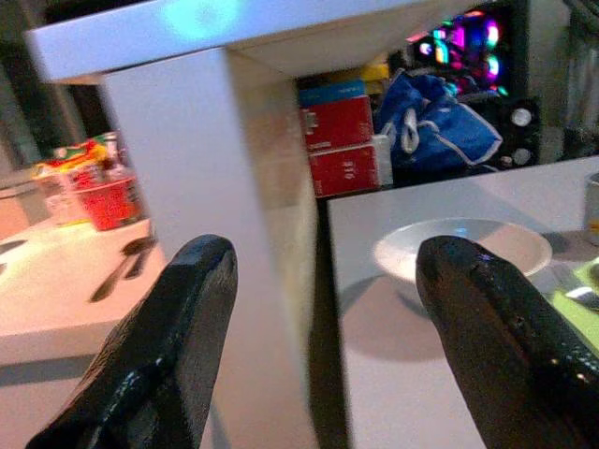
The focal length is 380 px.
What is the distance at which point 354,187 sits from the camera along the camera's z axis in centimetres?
102.1

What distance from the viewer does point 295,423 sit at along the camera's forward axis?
0.37 meters

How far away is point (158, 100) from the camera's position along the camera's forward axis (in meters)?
0.27

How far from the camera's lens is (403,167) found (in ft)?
3.45

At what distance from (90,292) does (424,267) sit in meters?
0.44

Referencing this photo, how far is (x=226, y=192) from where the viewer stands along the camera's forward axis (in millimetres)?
291

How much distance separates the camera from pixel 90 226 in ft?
2.51

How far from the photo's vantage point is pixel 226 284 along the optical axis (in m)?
0.10

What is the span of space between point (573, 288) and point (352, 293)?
0.22 m

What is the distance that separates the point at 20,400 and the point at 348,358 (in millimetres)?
360

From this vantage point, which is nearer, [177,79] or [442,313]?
[442,313]

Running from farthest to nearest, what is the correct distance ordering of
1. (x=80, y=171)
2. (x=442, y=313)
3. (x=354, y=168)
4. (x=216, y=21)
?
1. (x=354, y=168)
2. (x=80, y=171)
3. (x=216, y=21)
4. (x=442, y=313)

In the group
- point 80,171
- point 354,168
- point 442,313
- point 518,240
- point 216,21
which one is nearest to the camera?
point 442,313

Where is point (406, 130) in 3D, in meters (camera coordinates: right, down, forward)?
(0.287, -0.243, 1.016)

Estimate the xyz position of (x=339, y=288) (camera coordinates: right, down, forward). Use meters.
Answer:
(0.050, 0.085, 0.474)

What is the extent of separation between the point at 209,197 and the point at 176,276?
222mm

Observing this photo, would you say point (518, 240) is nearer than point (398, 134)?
Yes

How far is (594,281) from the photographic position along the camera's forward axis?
366 millimetres

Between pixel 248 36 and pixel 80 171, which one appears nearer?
pixel 248 36

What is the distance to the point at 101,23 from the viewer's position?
25.4 cm

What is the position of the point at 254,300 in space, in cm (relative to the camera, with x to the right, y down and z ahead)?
(-3.9, 6.8, 32.2)

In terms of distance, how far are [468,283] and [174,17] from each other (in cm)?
26.0

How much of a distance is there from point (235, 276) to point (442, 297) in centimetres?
5.5
